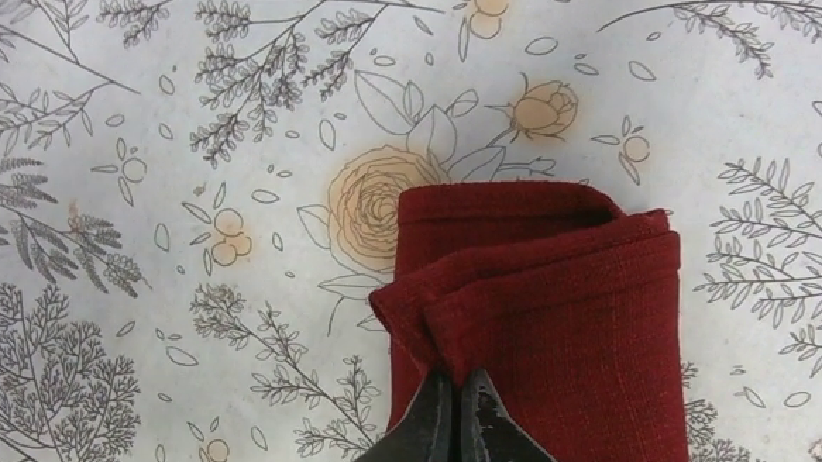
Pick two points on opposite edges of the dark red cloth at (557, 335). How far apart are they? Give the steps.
True size ~ 7.1 cm
Endpoints: (392, 341), (677, 331)
Apparent size = sqrt((677 - 392)**2 + (341 - 331)**2) = 285 px
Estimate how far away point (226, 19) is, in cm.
19.4
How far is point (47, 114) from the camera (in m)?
0.199
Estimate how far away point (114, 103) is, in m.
0.197
